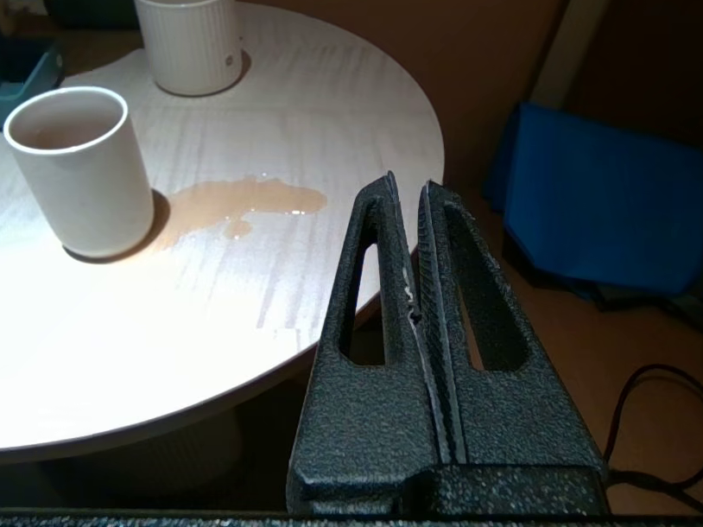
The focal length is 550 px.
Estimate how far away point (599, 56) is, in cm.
78.1
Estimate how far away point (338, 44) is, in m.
0.643
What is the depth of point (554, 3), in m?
0.768
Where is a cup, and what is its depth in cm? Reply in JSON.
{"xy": [190, 33], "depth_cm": 50.5}
